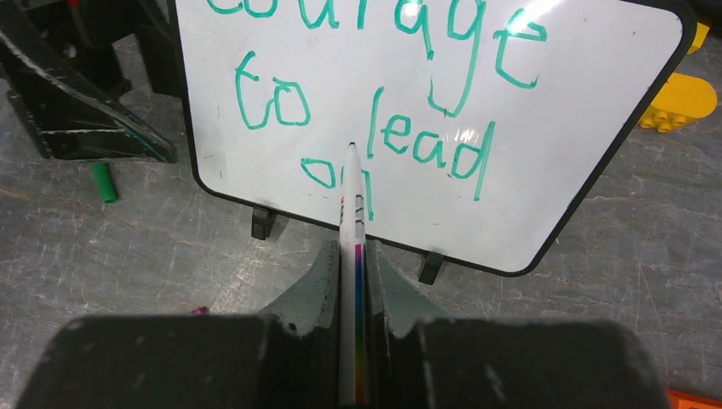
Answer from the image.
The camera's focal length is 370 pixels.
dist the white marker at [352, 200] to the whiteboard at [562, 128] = 15.3 cm.
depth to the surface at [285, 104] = 26.0 cm.
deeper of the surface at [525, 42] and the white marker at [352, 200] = The surface at [525, 42].
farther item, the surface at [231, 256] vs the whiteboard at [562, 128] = The surface at [231, 256].
